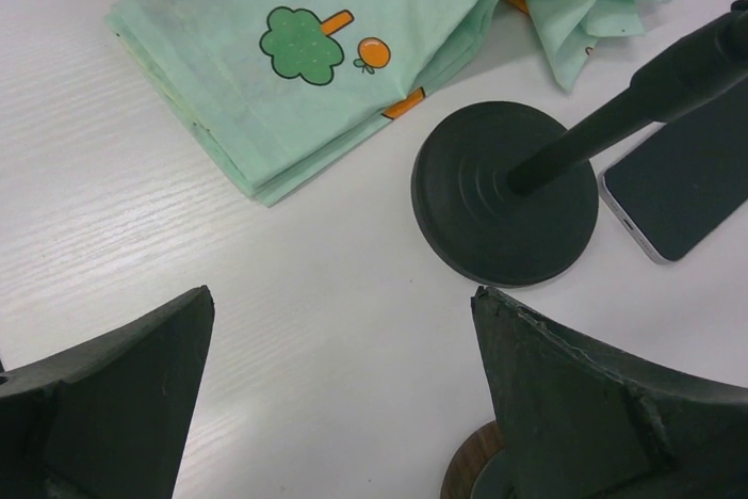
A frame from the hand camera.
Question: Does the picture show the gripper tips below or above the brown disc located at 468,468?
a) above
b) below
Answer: a

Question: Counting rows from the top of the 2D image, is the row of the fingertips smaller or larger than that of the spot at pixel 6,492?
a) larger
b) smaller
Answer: b

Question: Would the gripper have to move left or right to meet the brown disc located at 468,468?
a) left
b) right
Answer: b

